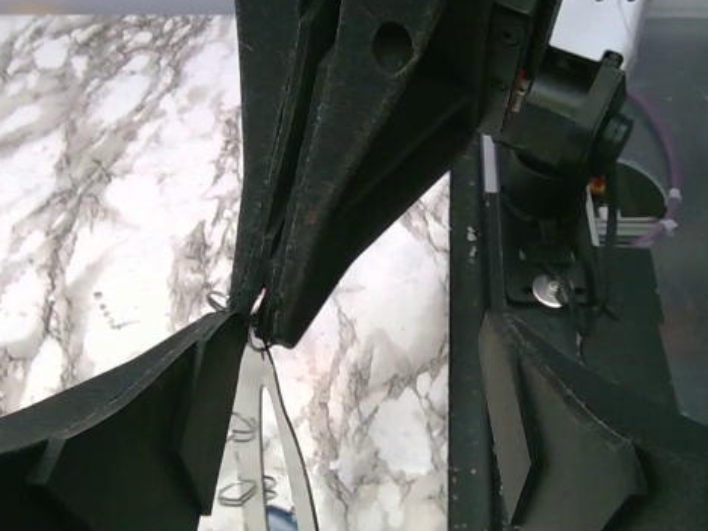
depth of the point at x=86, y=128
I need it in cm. 58.3 centimetres from the camera.
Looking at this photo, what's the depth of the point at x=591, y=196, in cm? Somewhere near 48.1 centimetres.
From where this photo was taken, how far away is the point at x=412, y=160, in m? I'd estimate 0.159 metres.
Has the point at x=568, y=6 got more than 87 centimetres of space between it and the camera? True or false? False
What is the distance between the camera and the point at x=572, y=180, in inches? It's about 16.2 inches away.
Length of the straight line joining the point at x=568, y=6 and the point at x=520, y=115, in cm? My estimate is 7.3 centimetres.
